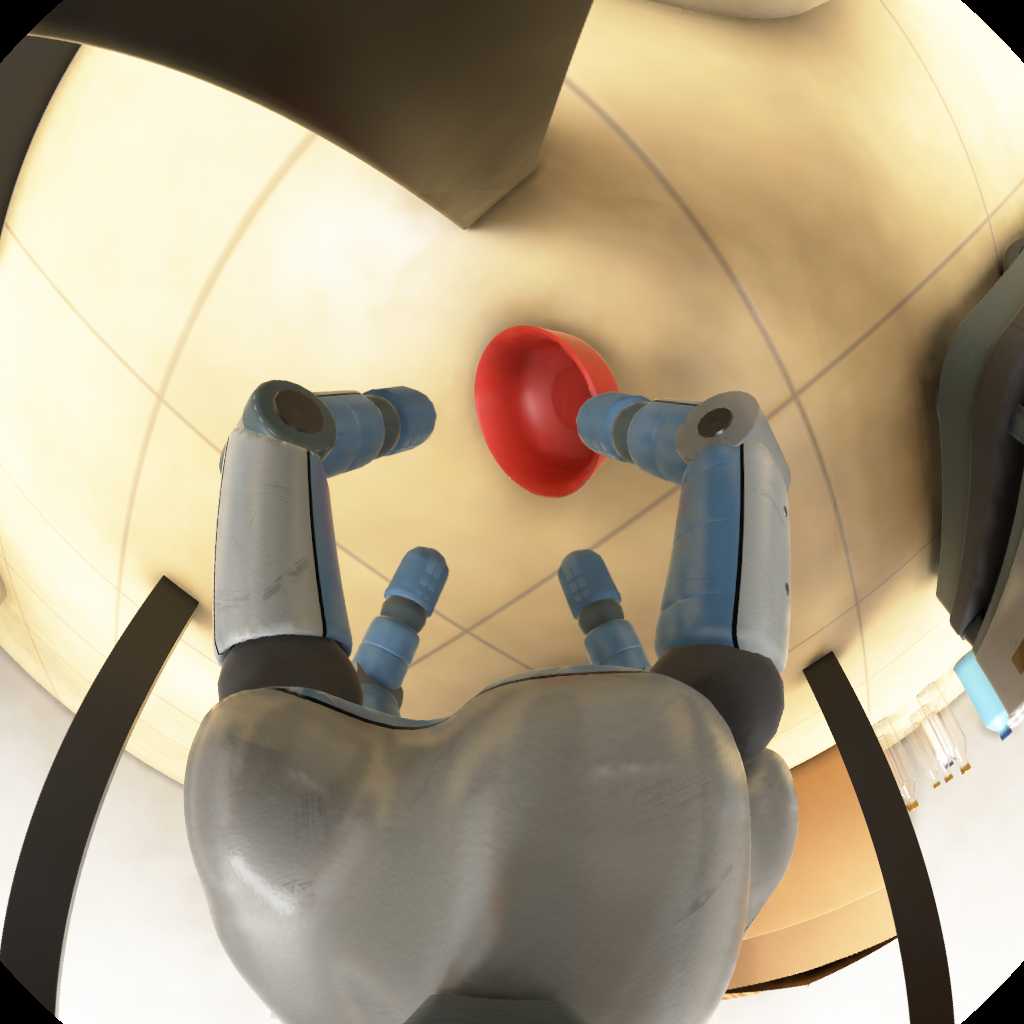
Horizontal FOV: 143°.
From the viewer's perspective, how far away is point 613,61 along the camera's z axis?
12.3 centimetres

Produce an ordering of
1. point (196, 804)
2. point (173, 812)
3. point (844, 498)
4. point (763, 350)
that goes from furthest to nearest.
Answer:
point (173, 812) → point (844, 498) → point (763, 350) → point (196, 804)

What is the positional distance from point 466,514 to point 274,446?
0.232 m

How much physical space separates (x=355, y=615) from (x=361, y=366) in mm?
235

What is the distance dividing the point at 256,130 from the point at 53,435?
0.379 metres

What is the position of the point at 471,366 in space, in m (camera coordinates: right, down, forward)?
(-0.024, -0.087, 0.235)

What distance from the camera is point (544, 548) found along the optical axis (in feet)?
1.036

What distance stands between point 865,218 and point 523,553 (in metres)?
0.376

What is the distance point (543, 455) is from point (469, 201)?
0.151 meters

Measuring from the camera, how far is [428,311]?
21.5 cm

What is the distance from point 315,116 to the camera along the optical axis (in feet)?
0.088

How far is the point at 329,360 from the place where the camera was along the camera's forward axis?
0.229 meters

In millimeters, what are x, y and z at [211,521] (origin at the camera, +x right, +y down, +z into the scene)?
(-267, 8, 298)

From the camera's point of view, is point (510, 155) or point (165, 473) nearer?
point (510, 155)

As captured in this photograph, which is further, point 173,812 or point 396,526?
point 173,812

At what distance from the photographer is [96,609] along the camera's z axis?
390 mm

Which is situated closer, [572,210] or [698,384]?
[572,210]

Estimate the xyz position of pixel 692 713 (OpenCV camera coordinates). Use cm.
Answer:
(1.6, 1.8, 3.1)

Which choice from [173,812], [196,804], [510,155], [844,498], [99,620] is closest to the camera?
[196,804]

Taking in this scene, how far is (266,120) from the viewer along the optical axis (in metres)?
0.132

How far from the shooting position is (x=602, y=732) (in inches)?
1.14

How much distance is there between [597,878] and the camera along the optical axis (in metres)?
0.021

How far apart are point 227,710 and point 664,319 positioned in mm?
261
